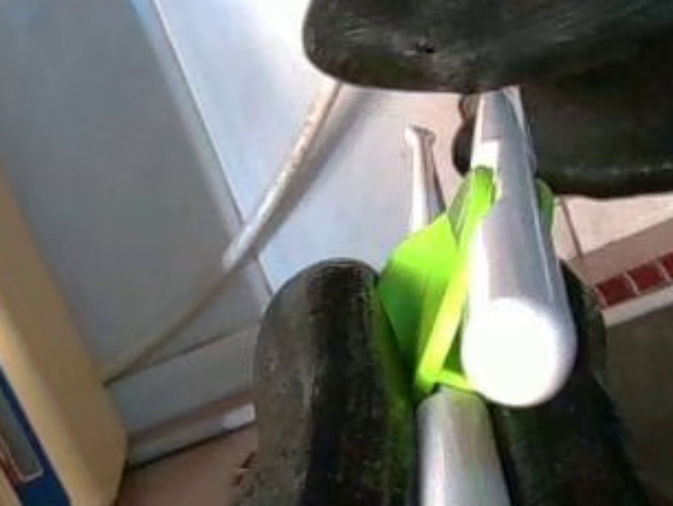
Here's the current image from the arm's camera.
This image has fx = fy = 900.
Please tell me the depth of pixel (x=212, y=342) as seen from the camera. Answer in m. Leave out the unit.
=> 0.541
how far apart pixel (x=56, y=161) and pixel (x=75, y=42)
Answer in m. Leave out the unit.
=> 0.068
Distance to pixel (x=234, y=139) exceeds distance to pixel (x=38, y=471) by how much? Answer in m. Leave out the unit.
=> 0.153
